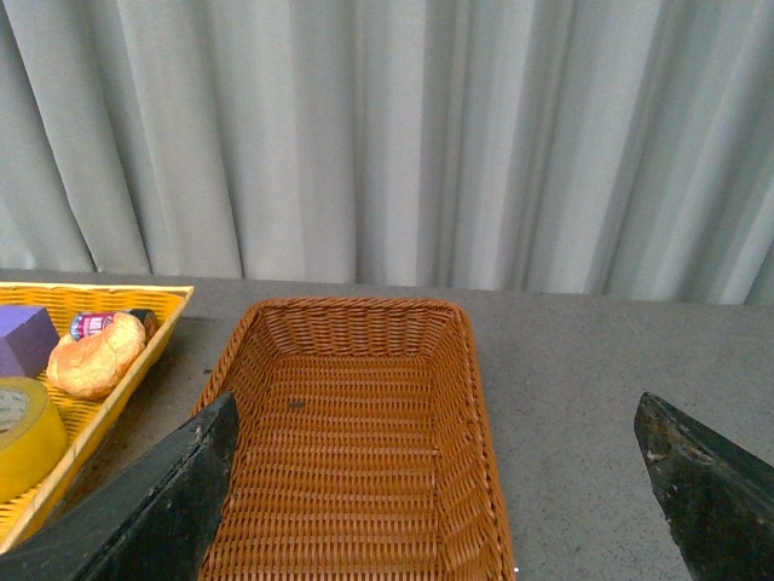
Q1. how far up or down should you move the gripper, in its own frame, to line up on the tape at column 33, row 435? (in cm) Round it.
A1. down: 22

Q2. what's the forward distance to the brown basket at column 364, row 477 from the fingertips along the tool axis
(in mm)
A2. 194

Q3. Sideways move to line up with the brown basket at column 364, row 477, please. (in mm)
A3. left: 28

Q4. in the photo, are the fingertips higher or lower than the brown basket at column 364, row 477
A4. higher

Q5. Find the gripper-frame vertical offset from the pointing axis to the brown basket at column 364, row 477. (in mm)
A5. down: 260

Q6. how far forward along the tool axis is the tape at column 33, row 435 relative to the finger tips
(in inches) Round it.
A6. 8

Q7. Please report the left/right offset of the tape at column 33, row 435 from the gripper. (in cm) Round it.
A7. left: 30

